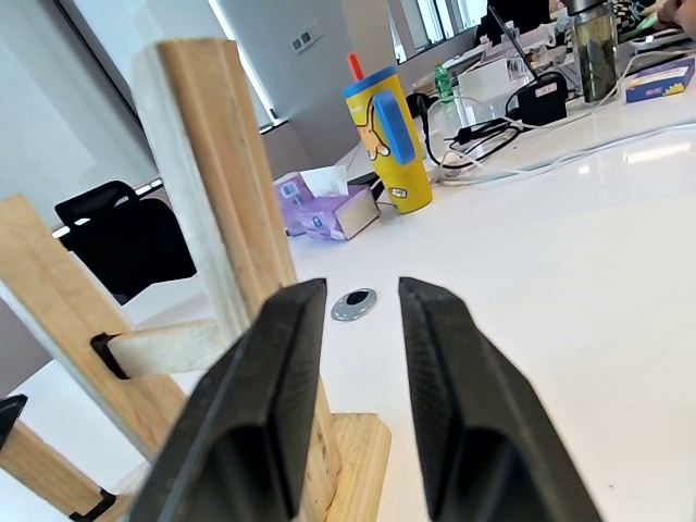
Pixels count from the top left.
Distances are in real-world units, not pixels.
From point x=397, y=245, how far is point x=308, y=239? Reply in plain English. -> Just about 10.2 inches.
From point x=173, y=76, how far is point x=355, y=467? Reply in plain English. -> Just about 7.7 inches.
From point x=402, y=131, how far is point x=462, y=338? Reply in plain English. -> Just about 18.2 inches.
whats closer to the camera point x=173, y=76 or point x=402, y=131
Reply in plain English. -> I'd say point x=173, y=76.
camera to point x=308, y=239 distance pls
Reply in plain English. -> Depth: 26.4 inches.
Give me the range from the camera to point x=355, y=467. Reply in plain English. -> I'd say 7.3 inches.
